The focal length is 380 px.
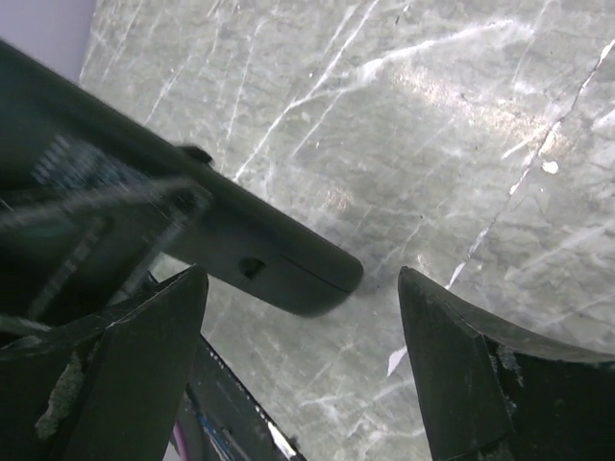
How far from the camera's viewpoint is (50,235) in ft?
0.436

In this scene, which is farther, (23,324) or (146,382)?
(23,324)

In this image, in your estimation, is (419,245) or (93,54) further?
(93,54)

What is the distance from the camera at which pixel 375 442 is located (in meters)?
0.246

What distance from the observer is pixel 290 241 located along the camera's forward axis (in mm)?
173

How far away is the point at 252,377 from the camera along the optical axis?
1.018 feet

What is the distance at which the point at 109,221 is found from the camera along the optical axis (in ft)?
0.444

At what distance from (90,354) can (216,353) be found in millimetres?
280

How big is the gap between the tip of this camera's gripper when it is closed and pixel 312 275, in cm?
3.9

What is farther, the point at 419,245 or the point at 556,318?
the point at 419,245

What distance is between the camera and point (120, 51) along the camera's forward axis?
0.415 meters

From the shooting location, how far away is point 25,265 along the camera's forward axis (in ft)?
0.447

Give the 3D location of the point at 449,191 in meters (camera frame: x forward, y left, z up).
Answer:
(0.215, -0.077, 0.021)

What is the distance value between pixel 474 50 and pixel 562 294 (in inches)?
5.35

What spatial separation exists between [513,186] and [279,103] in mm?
174

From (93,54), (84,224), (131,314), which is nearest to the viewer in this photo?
(131,314)

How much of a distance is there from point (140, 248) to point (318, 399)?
0.608ft

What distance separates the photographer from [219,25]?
12.66 inches

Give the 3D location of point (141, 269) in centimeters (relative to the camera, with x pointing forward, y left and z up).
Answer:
(14.9, 6.8, -1.6)

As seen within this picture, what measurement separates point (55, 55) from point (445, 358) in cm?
58.5

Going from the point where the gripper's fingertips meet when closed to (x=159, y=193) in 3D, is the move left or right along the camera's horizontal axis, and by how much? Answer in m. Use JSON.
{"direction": "left", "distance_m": 0.049}

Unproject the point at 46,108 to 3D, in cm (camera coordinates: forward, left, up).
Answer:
(11.4, 8.2, 3.7)

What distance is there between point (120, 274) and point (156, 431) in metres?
0.068

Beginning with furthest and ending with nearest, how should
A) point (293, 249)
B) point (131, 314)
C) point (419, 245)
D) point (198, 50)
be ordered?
1. point (198, 50)
2. point (419, 245)
3. point (293, 249)
4. point (131, 314)

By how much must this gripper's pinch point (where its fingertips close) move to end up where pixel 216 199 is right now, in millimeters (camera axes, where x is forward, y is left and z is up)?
(1, 34, 30)

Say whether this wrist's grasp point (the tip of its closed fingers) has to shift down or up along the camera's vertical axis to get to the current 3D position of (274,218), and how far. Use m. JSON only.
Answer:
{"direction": "up", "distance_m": 0.023}

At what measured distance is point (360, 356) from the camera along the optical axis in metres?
0.251
